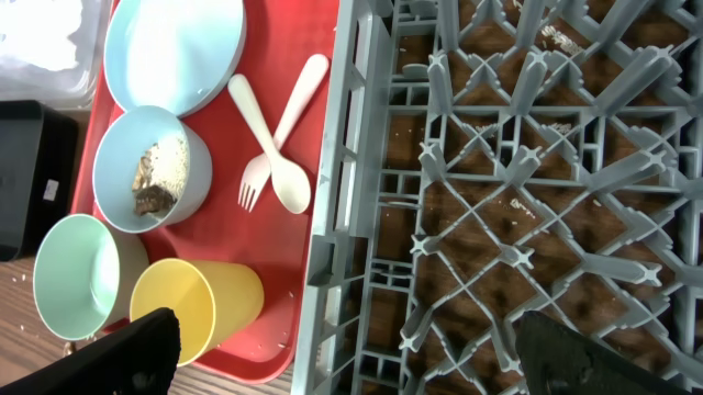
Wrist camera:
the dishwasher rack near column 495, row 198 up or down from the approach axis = down
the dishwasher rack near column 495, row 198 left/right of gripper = right
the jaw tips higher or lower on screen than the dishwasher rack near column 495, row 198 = lower
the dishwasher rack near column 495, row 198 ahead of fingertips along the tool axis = 173 mm
